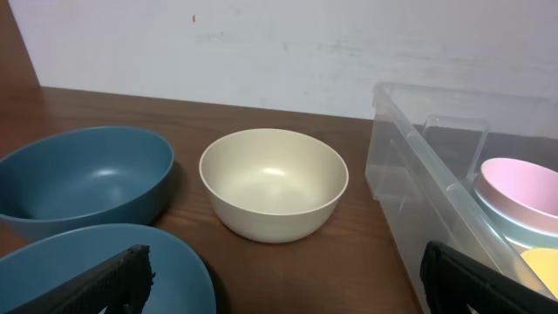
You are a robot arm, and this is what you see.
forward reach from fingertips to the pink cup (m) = 0.139
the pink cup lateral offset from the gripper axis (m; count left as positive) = -0.206
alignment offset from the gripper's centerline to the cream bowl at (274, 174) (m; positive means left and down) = (0.010, 0.124)
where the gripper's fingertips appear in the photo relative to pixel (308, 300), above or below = above
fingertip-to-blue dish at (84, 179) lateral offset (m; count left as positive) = 0.251
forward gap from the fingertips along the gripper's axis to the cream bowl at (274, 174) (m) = 0.278
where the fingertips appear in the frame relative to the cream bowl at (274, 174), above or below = below
